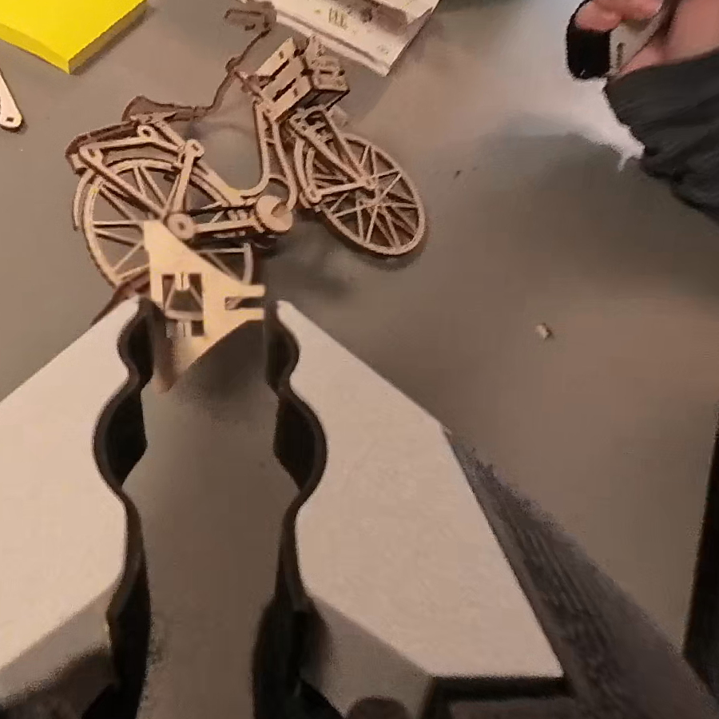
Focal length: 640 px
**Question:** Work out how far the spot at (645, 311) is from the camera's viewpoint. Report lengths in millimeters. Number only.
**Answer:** 351

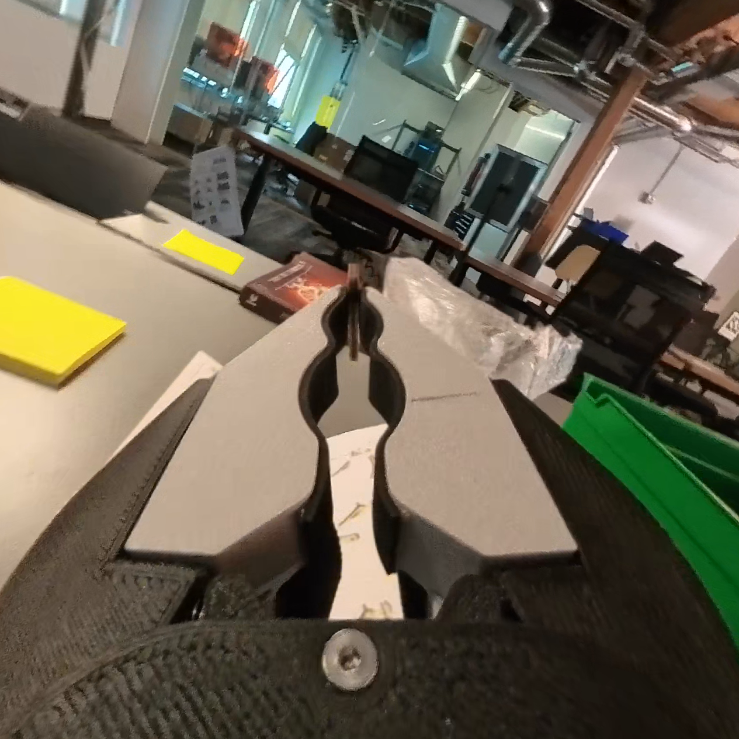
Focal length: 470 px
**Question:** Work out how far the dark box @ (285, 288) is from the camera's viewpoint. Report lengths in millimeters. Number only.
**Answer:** 480

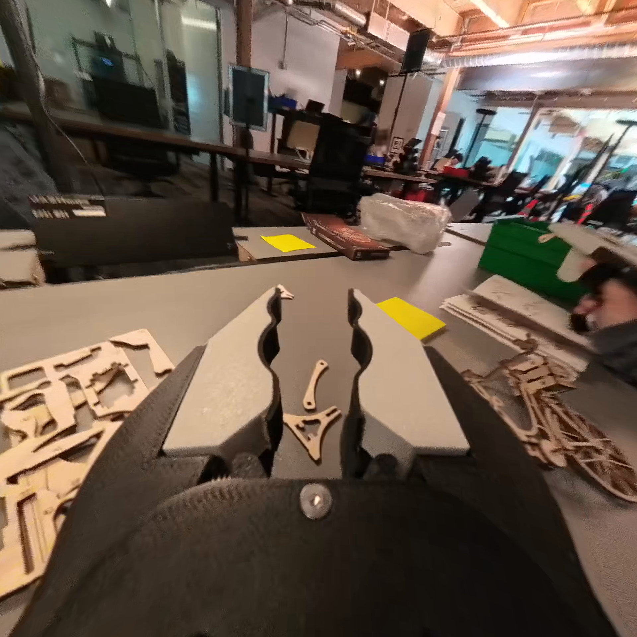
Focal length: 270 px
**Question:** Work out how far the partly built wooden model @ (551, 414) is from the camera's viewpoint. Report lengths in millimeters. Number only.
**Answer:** 216

